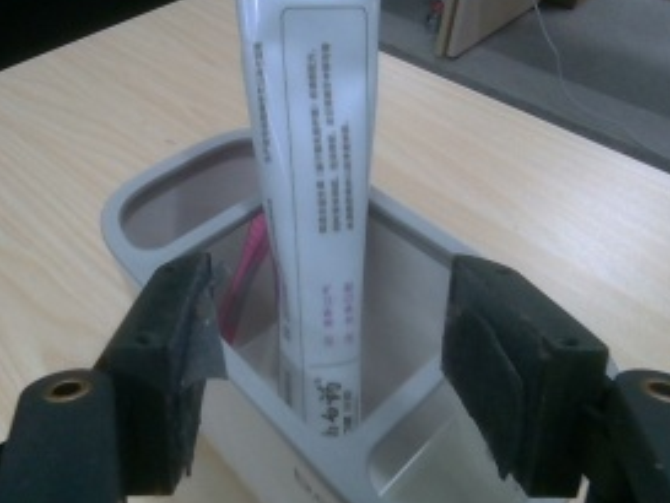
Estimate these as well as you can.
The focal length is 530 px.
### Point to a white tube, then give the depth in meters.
(310, 172), 0.143 meters

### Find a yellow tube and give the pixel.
This photo doesn't show any yellow tube.

